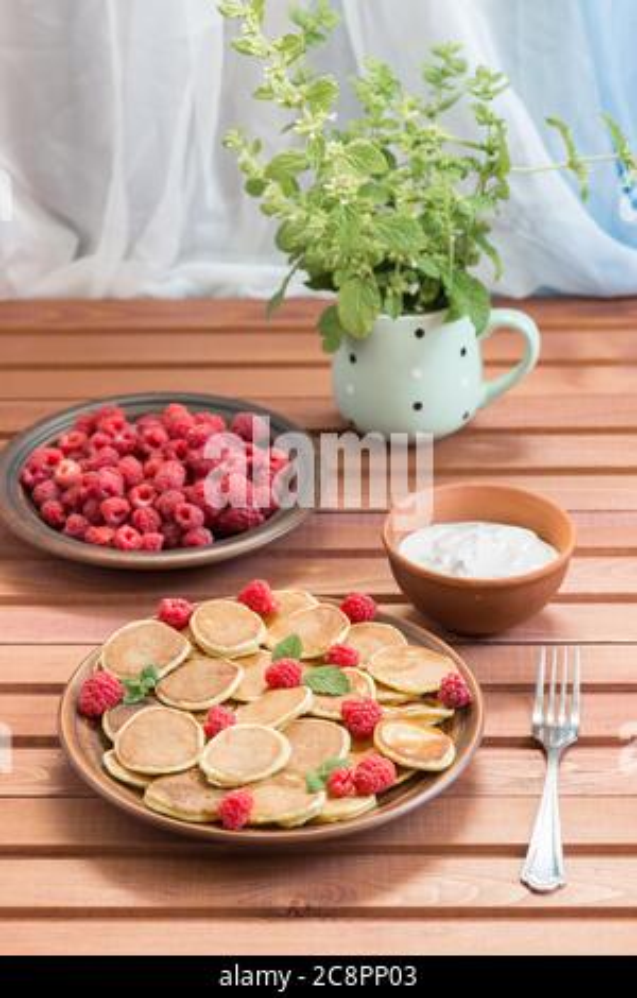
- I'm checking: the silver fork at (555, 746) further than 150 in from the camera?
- No
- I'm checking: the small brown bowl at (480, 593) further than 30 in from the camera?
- Yes
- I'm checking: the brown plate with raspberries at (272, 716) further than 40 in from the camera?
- Yes
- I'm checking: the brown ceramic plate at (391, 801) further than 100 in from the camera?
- No
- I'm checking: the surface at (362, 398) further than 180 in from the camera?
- No
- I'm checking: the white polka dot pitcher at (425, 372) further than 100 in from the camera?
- No
